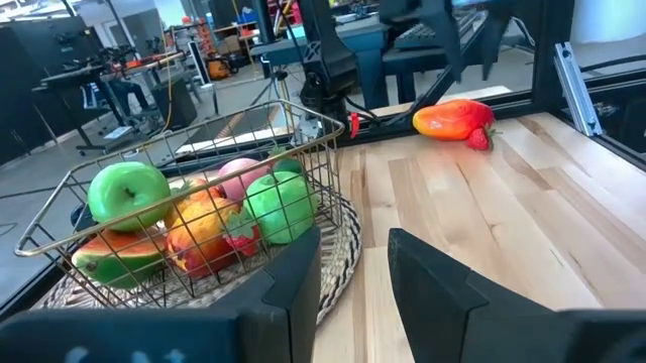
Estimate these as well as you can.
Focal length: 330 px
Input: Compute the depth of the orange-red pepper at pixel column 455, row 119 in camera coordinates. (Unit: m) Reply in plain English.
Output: 0.497 metres.
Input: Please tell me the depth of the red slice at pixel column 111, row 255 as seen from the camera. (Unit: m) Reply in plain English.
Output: Depth: 0.299 metres.
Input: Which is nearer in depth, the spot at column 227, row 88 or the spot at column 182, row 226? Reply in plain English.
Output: Pretty sure it's the spot at column 182, row 226.
